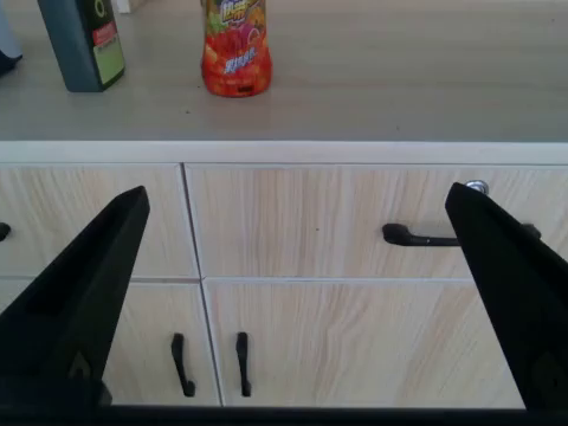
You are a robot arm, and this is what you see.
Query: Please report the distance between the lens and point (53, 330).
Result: Looks like 6.9 centimeters.
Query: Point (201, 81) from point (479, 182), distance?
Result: Roughly 28.1 centimeters in a straight line.
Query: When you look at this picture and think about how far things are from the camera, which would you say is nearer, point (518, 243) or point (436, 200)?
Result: Point (518, 243), I think.
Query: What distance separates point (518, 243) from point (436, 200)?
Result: Roughly 26.7 centimeters.
